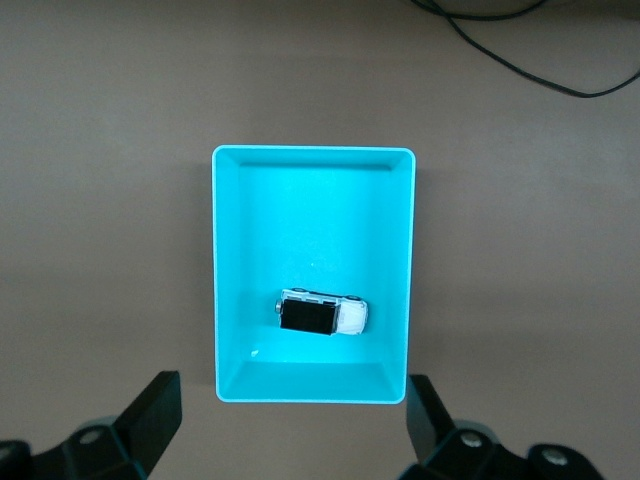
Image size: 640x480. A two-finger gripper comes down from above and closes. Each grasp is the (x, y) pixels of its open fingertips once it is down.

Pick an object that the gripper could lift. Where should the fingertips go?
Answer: [[314, 338], [327, 285]]

